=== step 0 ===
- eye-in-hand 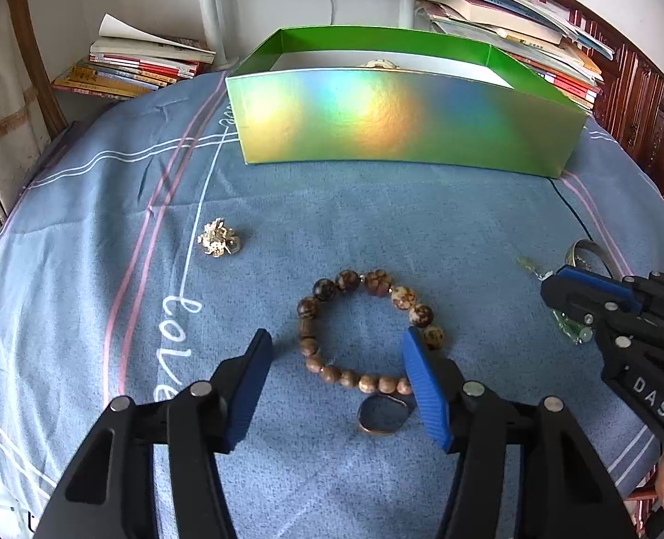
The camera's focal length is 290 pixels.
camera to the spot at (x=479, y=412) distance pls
6.4 centimeters
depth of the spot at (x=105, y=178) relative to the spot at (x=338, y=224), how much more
3.9 centimeters
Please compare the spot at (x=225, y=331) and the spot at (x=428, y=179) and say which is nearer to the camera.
the spot at (x=225, y=331)
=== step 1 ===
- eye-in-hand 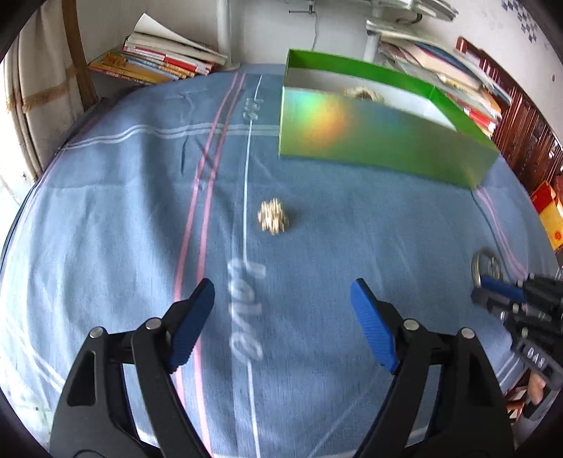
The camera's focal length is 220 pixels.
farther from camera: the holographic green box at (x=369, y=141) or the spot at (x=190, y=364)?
the holographic green box at (x=369, y=141)
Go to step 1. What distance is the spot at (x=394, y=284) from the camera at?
14.0 centimeters
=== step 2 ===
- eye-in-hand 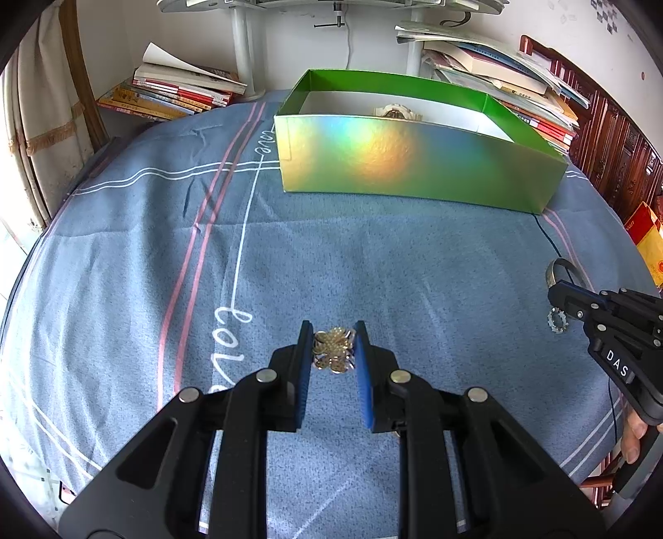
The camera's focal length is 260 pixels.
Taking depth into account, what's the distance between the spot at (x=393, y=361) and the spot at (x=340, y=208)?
14.4 centimeters
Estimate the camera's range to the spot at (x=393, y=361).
8.6 centimeters
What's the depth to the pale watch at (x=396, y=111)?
26.1 centimeters
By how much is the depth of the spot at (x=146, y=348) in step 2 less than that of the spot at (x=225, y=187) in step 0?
6.4 centimeters
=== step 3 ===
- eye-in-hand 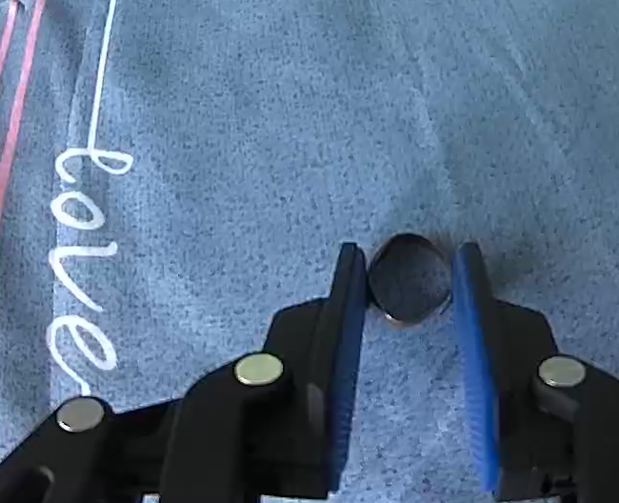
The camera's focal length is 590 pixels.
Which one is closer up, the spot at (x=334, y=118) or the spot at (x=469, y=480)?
the spot at (x=469, y=480)
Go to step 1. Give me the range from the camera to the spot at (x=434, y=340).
6.2 centimeters
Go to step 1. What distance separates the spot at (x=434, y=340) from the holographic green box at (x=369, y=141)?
17.3 centimeters
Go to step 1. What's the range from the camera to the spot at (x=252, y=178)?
19.1 centimeters
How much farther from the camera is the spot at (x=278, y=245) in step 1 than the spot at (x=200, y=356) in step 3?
2.2 centimeters
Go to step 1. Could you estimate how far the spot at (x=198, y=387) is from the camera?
9.5 centimeters
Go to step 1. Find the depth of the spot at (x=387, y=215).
17.5 centimeters
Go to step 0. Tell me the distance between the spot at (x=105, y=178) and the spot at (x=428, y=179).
29.3 centimeters
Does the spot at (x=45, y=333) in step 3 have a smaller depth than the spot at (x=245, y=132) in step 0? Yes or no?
yes
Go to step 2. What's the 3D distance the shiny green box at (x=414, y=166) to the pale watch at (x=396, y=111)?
13.0 centimeters
